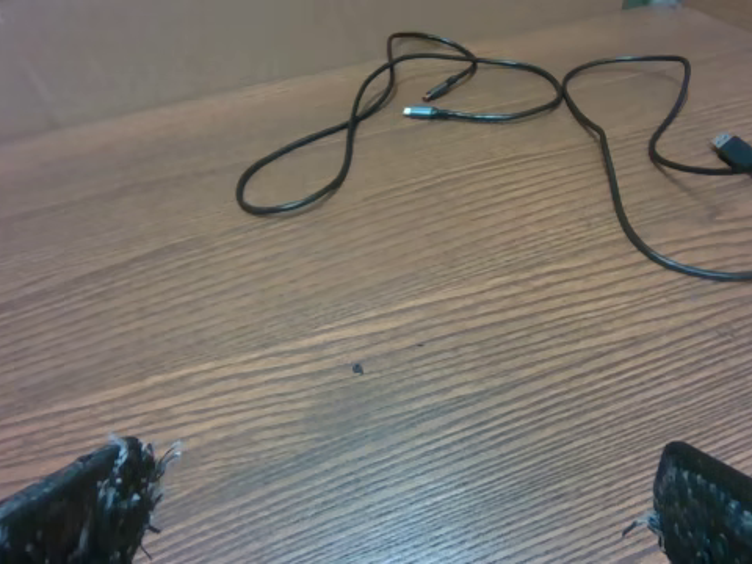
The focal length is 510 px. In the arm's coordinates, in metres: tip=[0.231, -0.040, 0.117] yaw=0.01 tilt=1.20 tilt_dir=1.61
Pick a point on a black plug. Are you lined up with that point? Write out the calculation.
Black plug: at (733, 151)
Where the gripper would land if it went straight down: below the image
Error right in the image ≈ 0.230 m
Error up in the image ≈ 0.291 m
Image right, in the arm's axes = (cos(yaw), sin(yaw)) = (cos(0.01), sin(0.01)) = (1.000, 0.010)
Image up, in the arm's axes = (-sin(yaw), cos(yaw)) = (-0.010, 1.000)
Move = error right · image right + error up · image up = 0.230 · (1.000, 0.010) + 0.291 · (-0.010, 1.000) = (0.227, 0.293) m
Target = tip + move = (0.231, -0.040) + (0.227, 0.293) = (0.458, 0.253) m
Length of the move = √(0.227² + 0.293²) = 0.371 m
Lined up (within 0.02 m)? 0.371 ≥ 0.02, so no
